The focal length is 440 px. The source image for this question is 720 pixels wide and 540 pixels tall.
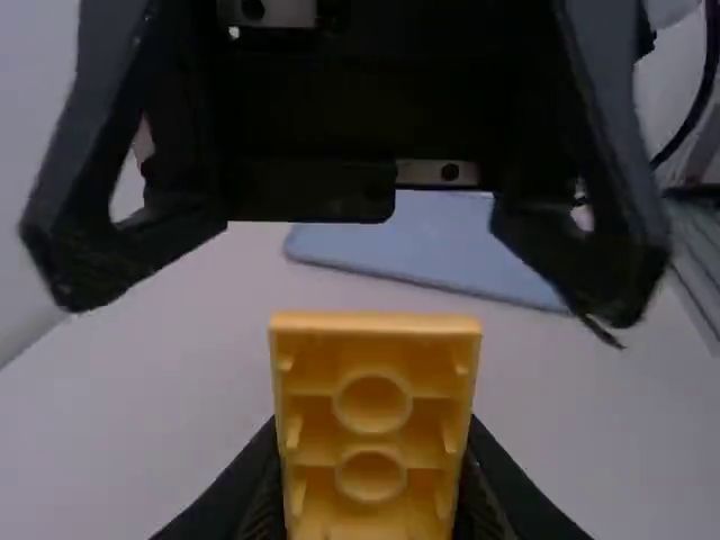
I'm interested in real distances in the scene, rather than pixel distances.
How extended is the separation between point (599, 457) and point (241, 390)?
0.310 metres

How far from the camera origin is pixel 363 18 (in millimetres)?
107

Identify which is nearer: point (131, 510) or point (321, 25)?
point (321, 25)

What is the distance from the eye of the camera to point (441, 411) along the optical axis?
0.069m

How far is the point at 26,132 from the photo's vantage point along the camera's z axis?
15.55 inches

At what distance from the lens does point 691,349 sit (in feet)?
1.598

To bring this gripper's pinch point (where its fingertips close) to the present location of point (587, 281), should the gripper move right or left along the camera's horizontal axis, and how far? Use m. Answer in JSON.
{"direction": "right", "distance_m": 0.034}

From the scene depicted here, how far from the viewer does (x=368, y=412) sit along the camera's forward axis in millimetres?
68

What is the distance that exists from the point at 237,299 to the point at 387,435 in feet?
1.472

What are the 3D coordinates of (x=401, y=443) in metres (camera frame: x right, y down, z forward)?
(0.005, 0.027, 0.070)

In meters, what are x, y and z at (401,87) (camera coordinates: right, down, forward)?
(0.009, -0.053, 0.123)

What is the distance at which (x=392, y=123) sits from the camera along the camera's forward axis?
0.429ft

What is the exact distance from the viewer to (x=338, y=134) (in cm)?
13.2

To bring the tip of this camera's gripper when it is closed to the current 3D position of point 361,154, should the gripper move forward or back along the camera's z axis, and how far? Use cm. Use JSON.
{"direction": "forward", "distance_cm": 4.1}

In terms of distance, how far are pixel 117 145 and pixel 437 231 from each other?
602 millimetres

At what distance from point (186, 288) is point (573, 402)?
1.394ft

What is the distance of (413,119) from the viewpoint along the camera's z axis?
5.12 inches

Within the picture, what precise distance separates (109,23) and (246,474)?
0.266 ft

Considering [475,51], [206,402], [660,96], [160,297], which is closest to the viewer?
[475,51]

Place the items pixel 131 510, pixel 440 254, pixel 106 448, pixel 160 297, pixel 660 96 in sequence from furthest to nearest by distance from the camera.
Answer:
pixel 660 96 → pixel 440 254 → pixel 160 297 → pixel 106 448 → pixel 131 510

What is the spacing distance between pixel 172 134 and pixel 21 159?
399 millimetres

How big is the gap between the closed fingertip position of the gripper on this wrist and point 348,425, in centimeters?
3.1

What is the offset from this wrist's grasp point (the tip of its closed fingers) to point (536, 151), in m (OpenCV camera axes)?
(0.041, -0.065, 0.014)

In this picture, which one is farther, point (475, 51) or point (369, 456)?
point (475, 51)

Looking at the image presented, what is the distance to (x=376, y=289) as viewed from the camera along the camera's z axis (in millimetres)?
529

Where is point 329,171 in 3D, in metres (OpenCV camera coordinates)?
(-0.012, -0.031, 0.131)

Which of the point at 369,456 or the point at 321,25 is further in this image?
the point at 321,25
